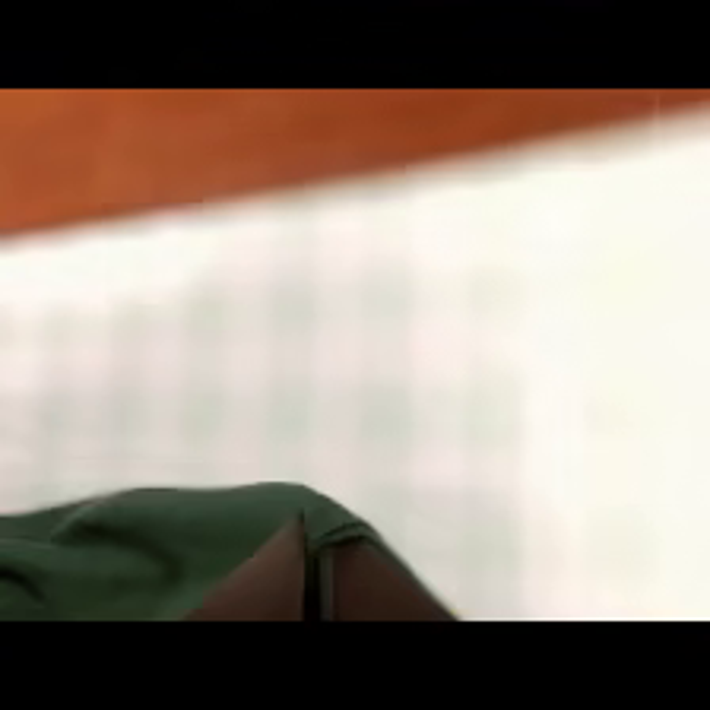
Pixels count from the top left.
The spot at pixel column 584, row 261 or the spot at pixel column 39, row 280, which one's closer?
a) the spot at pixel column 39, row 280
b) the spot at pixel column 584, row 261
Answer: b
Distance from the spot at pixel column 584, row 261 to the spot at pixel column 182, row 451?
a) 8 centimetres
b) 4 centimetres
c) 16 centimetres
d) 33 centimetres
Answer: d
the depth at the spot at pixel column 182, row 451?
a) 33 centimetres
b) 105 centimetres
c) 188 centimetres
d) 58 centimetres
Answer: d
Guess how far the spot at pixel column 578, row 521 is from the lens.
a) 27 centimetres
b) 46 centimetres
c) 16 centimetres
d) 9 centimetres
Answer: b
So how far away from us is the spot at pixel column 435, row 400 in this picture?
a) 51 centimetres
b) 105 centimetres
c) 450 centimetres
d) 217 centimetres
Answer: a
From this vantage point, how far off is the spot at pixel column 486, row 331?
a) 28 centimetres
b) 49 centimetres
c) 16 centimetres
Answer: b
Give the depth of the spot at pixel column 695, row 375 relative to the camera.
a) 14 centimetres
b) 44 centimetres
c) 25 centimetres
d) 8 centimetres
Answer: b
